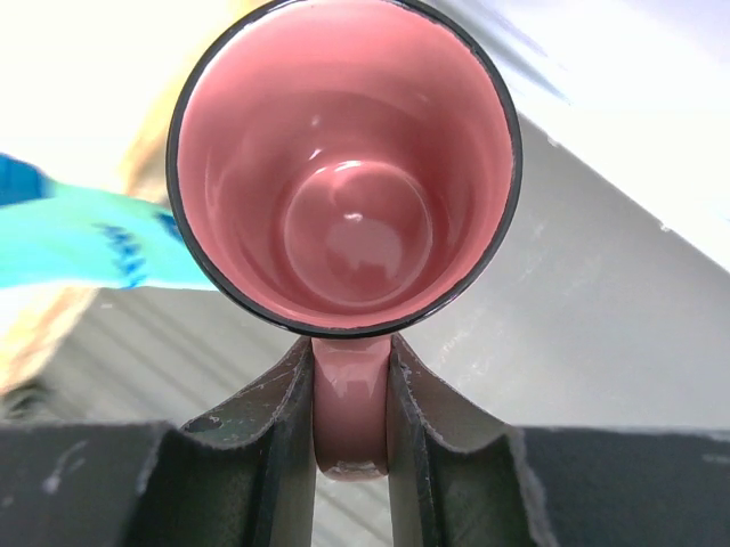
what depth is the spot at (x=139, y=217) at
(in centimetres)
26.2 centimetres
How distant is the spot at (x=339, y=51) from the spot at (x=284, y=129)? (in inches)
1.1 inches
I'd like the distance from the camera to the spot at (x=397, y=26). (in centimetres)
11.5 centimetres
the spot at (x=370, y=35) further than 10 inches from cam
nope
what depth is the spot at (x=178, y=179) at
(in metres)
0.105 metres
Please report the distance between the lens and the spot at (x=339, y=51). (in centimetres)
12.4 centimetres
